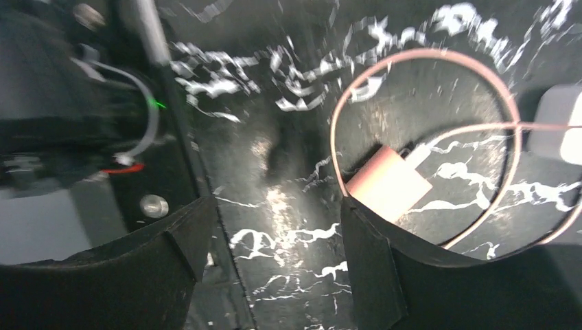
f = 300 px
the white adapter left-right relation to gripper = Right
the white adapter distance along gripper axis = 48 millimeters
